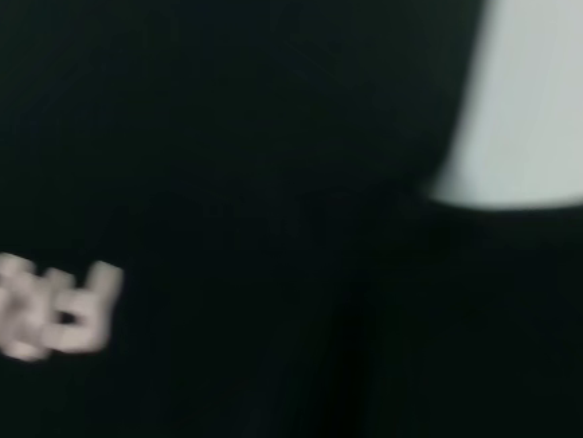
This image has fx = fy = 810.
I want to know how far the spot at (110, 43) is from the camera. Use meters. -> 0.522 meters
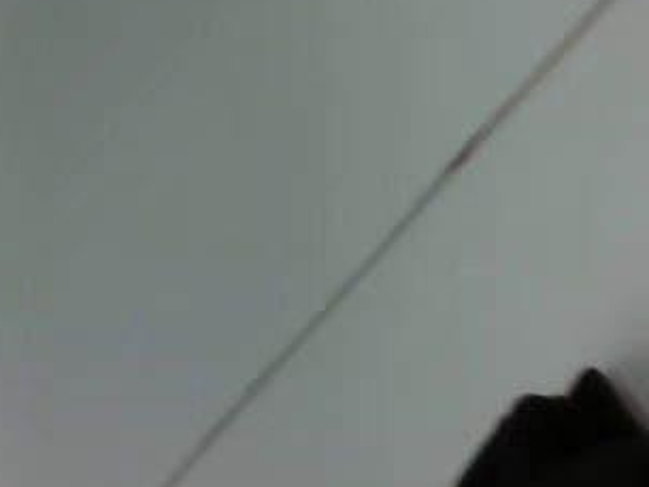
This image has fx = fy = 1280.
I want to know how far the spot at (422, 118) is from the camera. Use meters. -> 0.399 meters
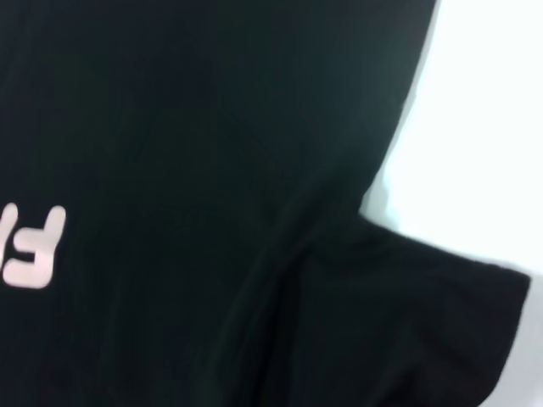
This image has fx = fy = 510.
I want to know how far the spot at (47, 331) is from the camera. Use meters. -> 0.285 meters
